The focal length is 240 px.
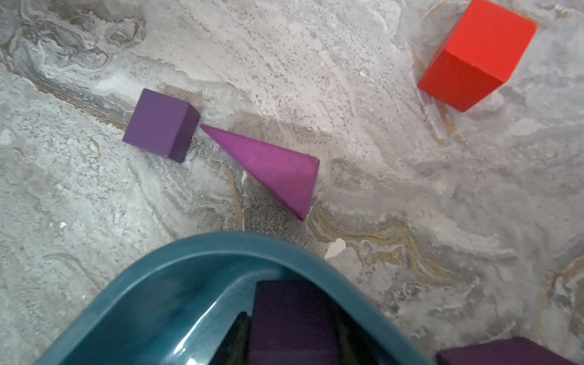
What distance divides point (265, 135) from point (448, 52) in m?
0.096

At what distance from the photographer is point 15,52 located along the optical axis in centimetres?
16.9

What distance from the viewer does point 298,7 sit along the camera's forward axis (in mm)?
152

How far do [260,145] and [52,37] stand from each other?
169 mm

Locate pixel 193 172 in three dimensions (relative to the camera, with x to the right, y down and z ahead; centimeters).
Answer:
(-5.7, -0.5, 14.1)

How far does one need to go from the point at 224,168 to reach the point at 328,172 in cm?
5.9

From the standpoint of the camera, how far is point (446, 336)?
114mm

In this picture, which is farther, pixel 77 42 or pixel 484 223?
pixel 77 42

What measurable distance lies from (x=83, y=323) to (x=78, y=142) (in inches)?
5.02

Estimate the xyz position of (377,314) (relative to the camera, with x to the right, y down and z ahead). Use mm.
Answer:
(23, 33, 63)

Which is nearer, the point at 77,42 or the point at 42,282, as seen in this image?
the point at 42,282

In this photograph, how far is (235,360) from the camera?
0.069 m

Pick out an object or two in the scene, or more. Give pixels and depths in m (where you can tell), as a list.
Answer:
- purple brick (293, 334)
- purple cube (162, 125): 0.131 m
- purple wedge (276, 167): 0.122 m

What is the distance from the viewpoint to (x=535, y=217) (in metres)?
0.119

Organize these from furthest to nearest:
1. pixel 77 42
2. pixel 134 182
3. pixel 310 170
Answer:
pixel 77 42, pixel 134 182, pixel 310 170

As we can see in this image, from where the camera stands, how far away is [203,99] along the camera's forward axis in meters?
0.148

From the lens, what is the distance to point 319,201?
0.131m

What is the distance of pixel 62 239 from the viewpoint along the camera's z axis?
14.2 cm
